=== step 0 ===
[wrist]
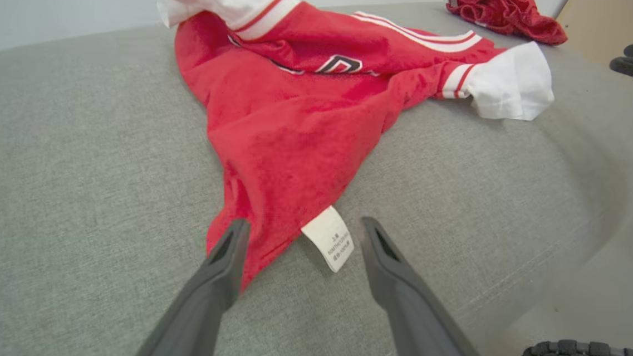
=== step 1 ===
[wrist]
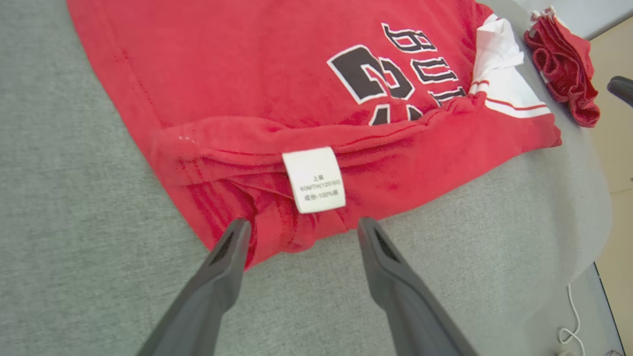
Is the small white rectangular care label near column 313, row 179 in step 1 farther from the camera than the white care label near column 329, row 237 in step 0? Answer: no
